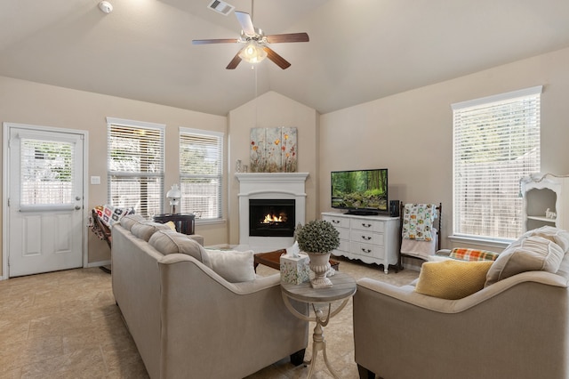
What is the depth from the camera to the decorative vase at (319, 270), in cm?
166.5
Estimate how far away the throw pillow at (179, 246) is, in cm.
165.9
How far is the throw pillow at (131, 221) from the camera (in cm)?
268.0
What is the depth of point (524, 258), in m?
1.332
